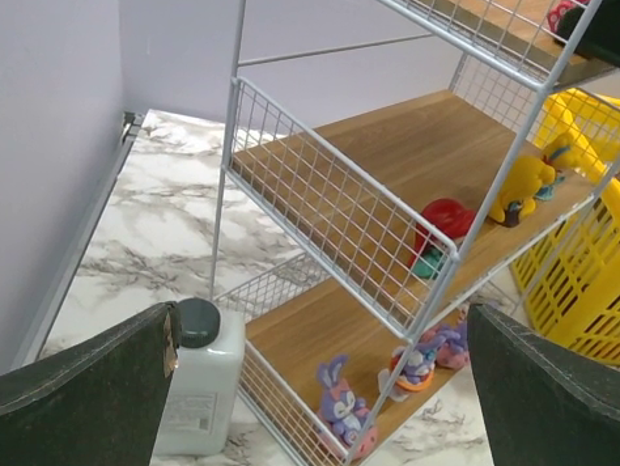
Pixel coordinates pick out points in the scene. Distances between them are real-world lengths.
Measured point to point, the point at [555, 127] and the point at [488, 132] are 187 mm apart.
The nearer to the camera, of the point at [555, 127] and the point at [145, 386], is the point at [145, 386].
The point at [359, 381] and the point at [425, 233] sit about 288 mm from each other.
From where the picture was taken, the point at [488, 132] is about 504 mm away.
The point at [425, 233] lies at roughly 301 mm from the camera.
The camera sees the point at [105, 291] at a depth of 578 mm.
